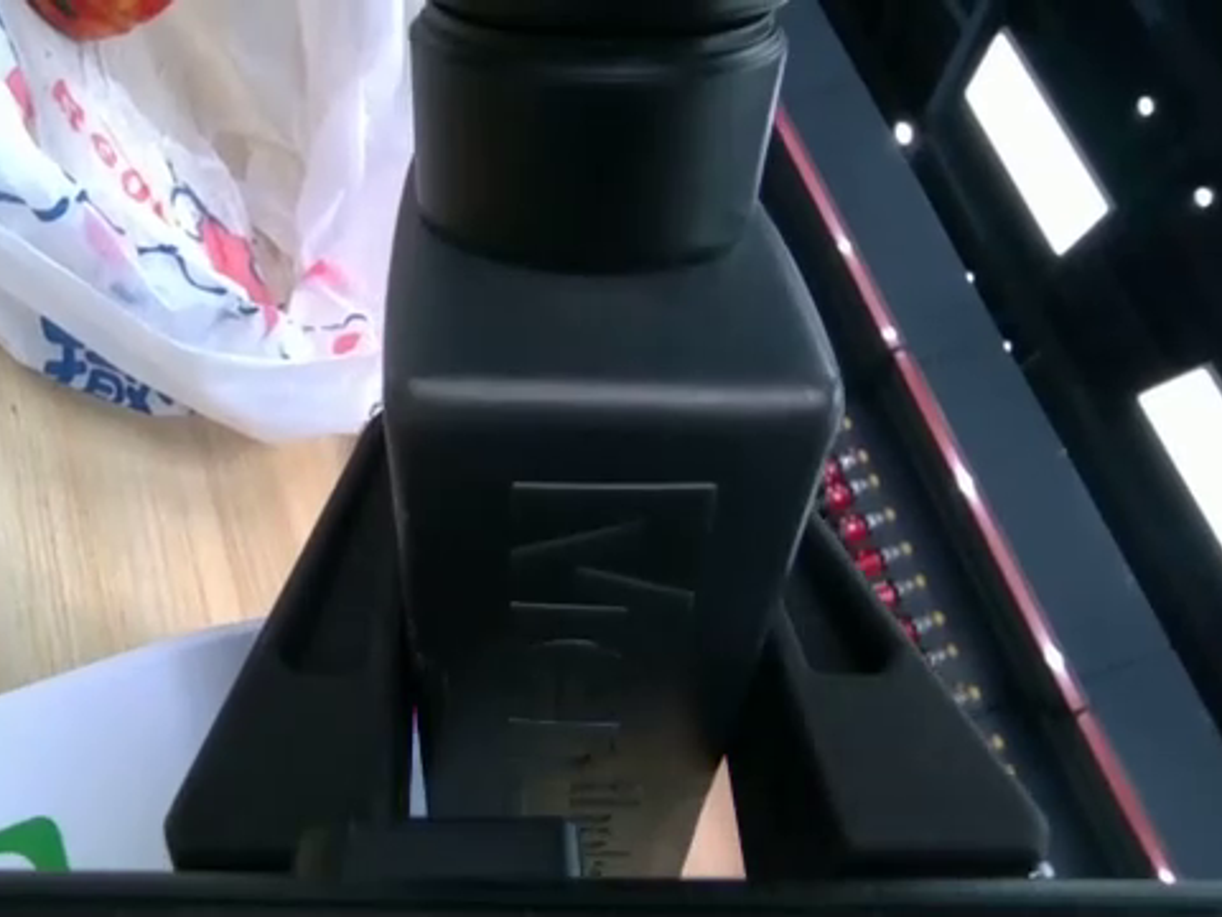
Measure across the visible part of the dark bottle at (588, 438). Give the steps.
True size ≈ 3.2 cm
Edges: (388, 438), (831, 438)
Apparent size = 831 - 388 = 443 px
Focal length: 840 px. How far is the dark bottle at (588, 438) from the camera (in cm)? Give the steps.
Distance from the camera = focal length · true size / apparent size = 840 · 3.2 / 443 = 6.1 cm
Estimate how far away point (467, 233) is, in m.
0.069
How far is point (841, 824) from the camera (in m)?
0.065
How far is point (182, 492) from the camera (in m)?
0.232
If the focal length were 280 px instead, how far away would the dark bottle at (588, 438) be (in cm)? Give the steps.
Distance from the camera = focal length · true size / apparent size = 280 · 3.2 / 443 = 2.0 cm
